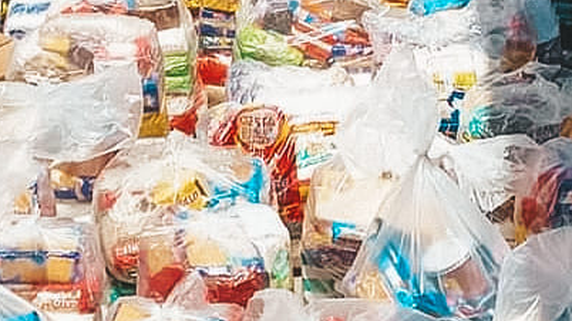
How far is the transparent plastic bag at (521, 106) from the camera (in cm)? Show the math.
Edge pixels: (460, 106), (571, 106)
True size ≈ 24.8 cm
Size in pixels = 571 - 460 = 111 px
Focal length ≈ 1990 px
Distance from the camera = focal length · true size / size in pixels = 1990 · 24.8 / 111 = 444.6 cm
